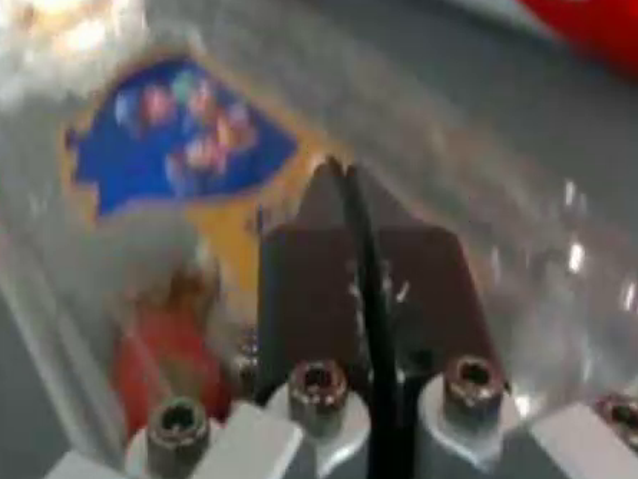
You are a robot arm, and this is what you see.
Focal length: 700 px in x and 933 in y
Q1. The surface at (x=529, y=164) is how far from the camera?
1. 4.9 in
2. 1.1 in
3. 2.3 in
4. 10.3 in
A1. 4. 10.3 in

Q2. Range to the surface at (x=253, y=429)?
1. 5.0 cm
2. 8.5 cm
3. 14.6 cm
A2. 2. 8.5 cm

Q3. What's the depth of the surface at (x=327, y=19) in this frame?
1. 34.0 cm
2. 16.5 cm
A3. 1. 34.0 cm

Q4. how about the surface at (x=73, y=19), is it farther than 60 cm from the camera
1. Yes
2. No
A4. 2. No

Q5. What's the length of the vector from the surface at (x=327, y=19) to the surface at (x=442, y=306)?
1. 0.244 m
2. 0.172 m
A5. 1. 0.244 m

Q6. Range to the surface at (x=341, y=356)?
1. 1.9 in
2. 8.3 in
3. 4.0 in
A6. 3. 4.0 in

